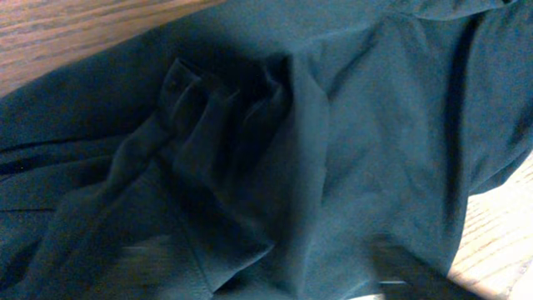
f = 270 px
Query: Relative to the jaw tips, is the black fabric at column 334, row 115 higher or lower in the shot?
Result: Higher.
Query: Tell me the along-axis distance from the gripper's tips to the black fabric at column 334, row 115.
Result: 9.7 centimetres.
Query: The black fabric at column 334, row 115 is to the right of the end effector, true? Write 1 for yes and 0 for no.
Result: 1
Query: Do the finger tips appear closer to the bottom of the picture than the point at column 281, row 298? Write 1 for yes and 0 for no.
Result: 0.
